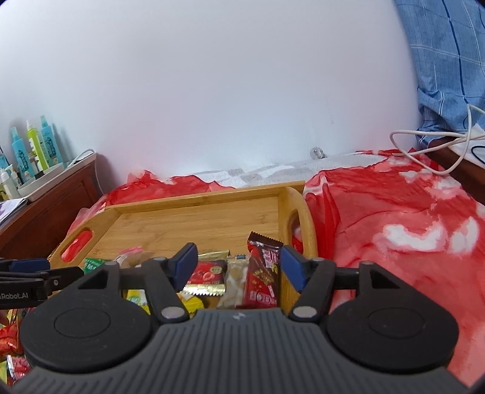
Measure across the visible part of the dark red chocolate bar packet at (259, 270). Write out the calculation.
Real span ≈ 2.7 cm
Opposite edges: (247, 269), (278, 273)
Span in the image = sqrt((278 - 247)^2 + (273 - 269)^2) = 31 px
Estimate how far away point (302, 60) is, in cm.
45.5
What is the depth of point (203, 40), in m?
0.456
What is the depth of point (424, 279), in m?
0.152
